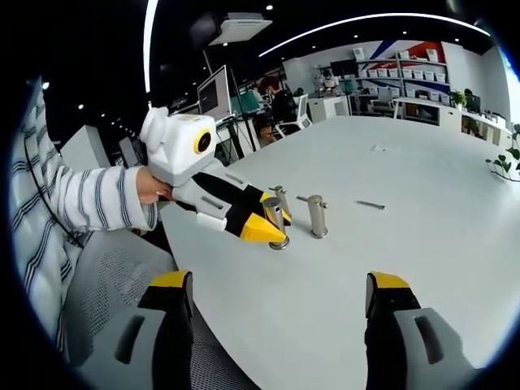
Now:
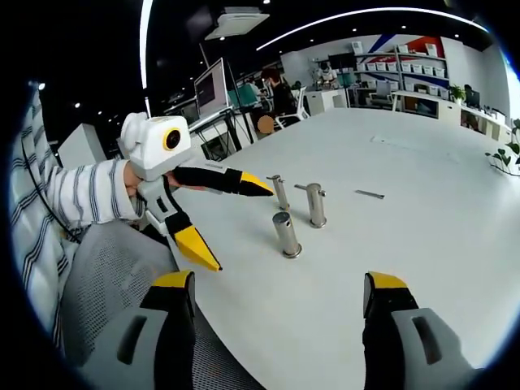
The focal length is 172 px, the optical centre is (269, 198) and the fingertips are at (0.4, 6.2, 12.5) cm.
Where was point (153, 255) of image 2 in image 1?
[154, 260]
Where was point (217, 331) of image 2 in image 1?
[216, 335]
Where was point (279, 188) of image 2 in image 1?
[280, 199]
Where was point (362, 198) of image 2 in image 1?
[363, 208]
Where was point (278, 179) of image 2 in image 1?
[280, 190]
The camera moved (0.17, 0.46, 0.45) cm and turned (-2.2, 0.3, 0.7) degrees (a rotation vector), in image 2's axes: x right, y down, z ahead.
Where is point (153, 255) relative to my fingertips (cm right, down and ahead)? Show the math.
Same point in image 1: (154, 260)
Lens distortion: too large to triangulate
Depth by eye: about 25.2 cm
Right of the camera: about -21.4 cm
Down from the camera: about 10.5 cm
From the fingertips = (right, down, depth) - fingertips = (-21.4, 10.5, 25.2) - (0.4, 6.2, 12.5) = (-21.8, 4.3, 12.7) cm
Between the fingers? no
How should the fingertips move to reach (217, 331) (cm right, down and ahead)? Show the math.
Same point in image 1: (216, 335)
Lens distortion: too large to triangulate
Depth by eye: about 14.7 cm
Right of the camera: about -6.0 cm
Down from the camera: about 15.3 cm
From the fingertips = (right, down, depth) - fingertips = (-6.0, 15.3, 14.7) - (0.4, 6.2, 12.5) = (-6.4, 9.1, 2.2) cm
Between the fingers? no
